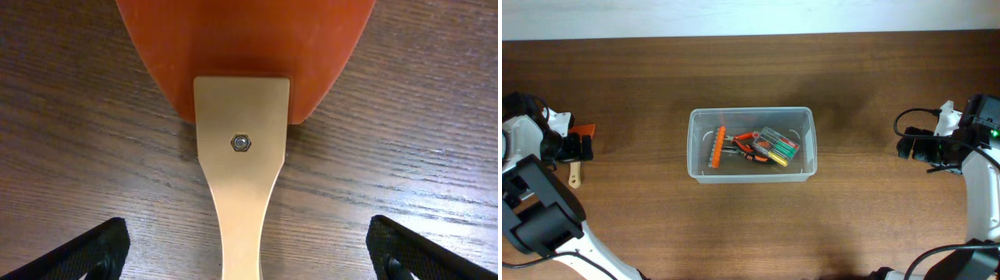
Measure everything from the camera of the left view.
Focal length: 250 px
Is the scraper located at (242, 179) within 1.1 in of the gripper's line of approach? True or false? True.
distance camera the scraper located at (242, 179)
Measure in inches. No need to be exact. 4 in.
